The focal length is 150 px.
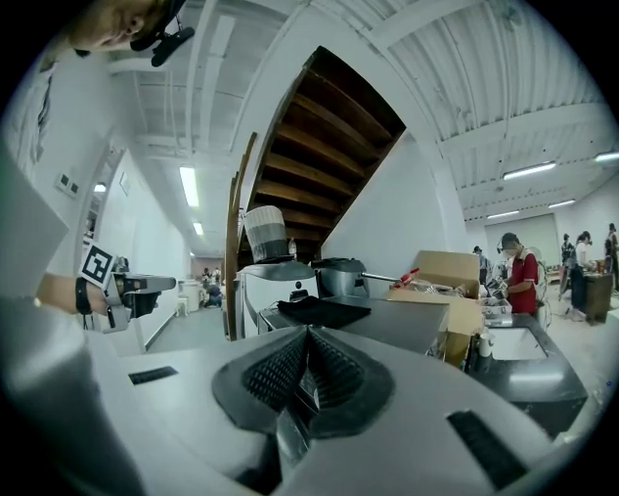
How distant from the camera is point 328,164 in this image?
4.755ft

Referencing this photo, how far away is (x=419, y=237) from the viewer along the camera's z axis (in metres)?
1.315

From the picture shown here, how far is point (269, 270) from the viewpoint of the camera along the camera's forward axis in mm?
947

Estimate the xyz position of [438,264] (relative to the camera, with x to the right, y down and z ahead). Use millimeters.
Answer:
(1157, 141, 1070)

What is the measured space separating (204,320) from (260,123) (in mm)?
3479

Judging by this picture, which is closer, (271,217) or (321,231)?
(271,217)

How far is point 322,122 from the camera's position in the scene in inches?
41.76

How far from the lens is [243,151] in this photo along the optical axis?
1.426 metres

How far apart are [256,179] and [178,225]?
128.27 inches

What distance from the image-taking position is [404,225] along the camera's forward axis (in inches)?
56.44

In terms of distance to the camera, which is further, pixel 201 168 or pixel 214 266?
pixel 214 266

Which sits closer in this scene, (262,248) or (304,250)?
(262,248)

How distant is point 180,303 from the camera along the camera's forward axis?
2.628m

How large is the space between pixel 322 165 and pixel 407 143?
3.540ft

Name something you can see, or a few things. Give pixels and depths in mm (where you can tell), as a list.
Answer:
- cardboard box [444,276]: 973 mm
- black cloth [319,312]: 546 mm
- sink [515,343]

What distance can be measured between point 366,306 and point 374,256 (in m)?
1.227

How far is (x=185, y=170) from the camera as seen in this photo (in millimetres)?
1364

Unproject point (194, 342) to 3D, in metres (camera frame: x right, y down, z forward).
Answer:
(-1.666, 1.354, 1.568)
